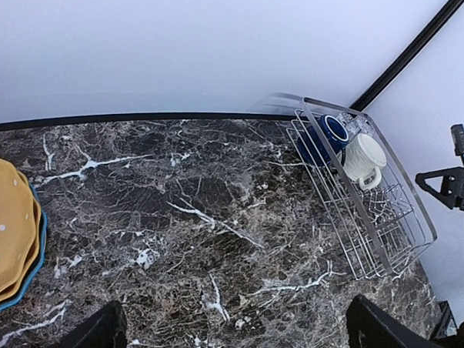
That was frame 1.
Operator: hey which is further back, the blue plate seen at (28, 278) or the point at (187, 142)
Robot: That's the point at (187, 142).
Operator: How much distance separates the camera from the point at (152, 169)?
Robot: Depth: 40.7 cm.
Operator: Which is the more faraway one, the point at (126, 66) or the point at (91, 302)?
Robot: The point at (126, 66) is the more distant one.
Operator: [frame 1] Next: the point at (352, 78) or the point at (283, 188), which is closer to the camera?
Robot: Pretty sure it's the point at (283, 188).
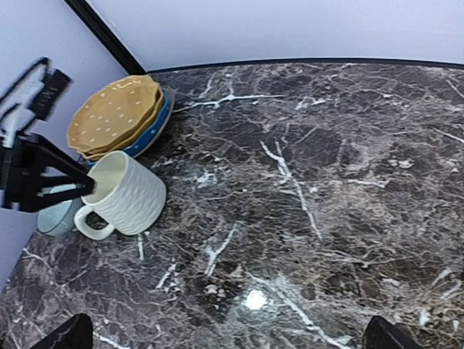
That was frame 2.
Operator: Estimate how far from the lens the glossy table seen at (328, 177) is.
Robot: It's 35.0 cm away.
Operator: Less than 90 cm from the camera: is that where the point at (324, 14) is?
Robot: yep
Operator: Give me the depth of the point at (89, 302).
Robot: I'd say 41.0 cm.
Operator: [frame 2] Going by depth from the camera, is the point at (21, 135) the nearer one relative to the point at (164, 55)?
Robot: yep
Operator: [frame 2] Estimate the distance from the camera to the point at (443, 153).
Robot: Roughly 29.3 cm from the viewpoint.
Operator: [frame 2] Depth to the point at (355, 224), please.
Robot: The depth is 30.3 cm.
